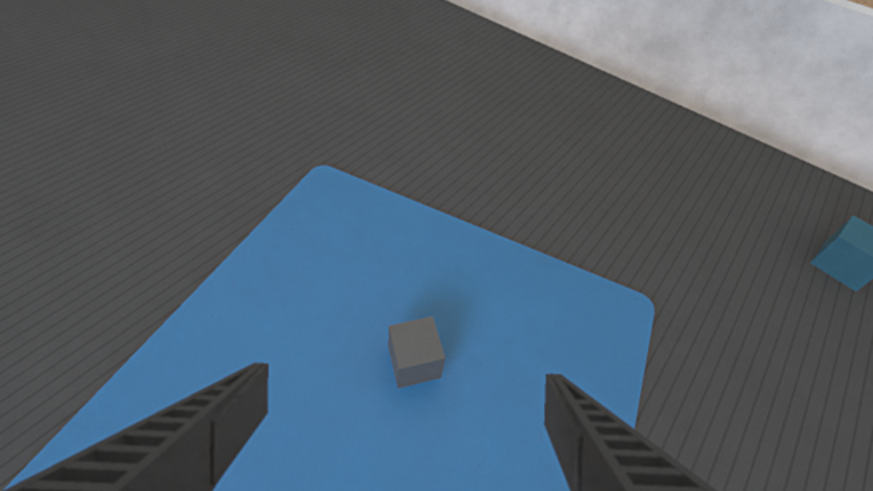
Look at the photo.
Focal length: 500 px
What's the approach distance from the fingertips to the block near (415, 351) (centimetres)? 14.1 centimetres.
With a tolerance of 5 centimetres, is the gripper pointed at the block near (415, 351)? Yes.
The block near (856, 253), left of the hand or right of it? Right.
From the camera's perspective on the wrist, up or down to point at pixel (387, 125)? Up.
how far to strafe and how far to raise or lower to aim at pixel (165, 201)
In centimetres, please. 21.5 centimetres to the left; 4.5 centimetres up.
